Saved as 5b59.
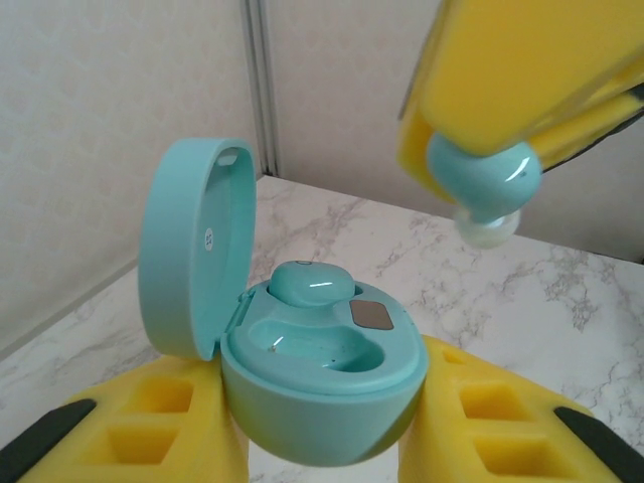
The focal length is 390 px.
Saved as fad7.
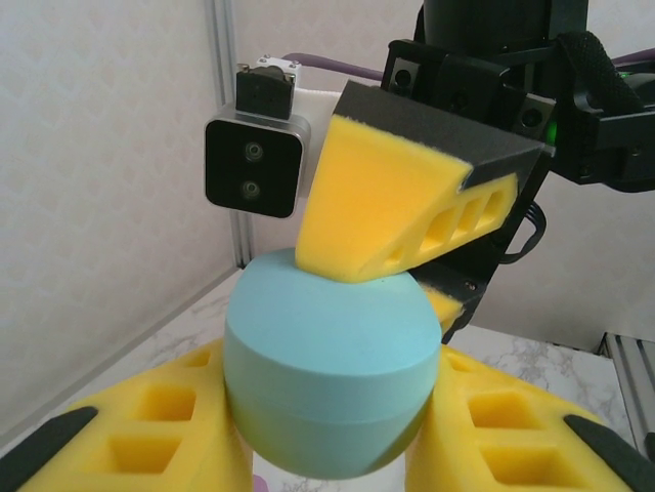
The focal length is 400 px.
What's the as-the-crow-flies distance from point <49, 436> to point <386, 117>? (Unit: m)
0.084 m
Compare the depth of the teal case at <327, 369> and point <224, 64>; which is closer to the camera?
the teal case at <327, 369>
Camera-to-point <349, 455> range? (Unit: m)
0.060 m
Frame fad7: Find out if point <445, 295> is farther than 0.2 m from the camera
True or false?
false
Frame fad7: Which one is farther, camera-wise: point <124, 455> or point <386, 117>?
point <386, 117>
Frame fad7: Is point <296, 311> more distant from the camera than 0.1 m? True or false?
false
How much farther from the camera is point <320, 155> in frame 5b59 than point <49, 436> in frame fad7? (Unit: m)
0.787 m
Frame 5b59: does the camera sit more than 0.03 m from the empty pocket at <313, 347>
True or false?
true
